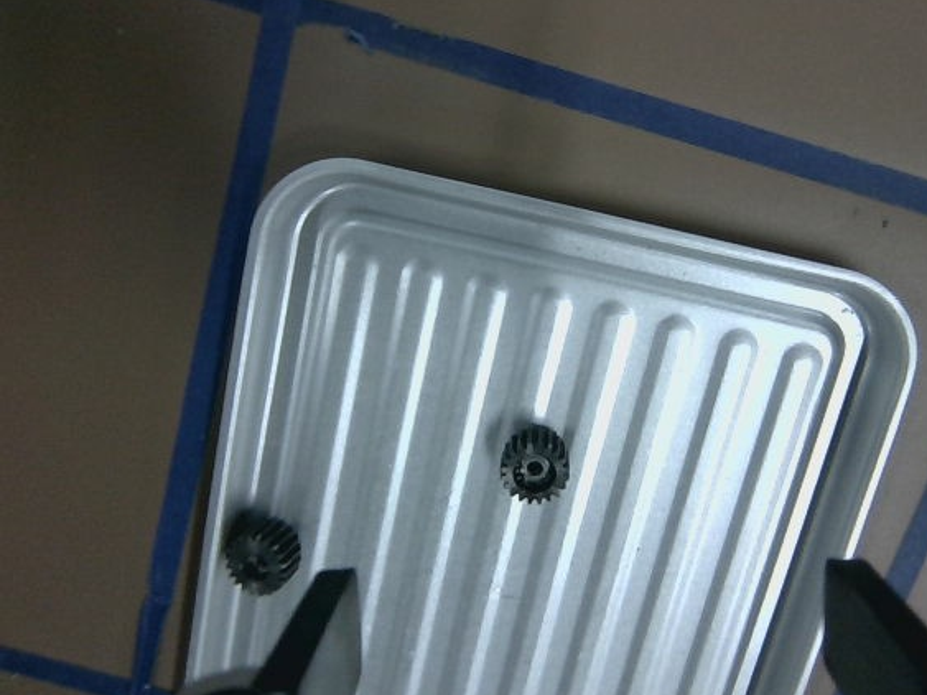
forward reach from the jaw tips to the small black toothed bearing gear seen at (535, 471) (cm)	7.6
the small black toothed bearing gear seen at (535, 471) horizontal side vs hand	left
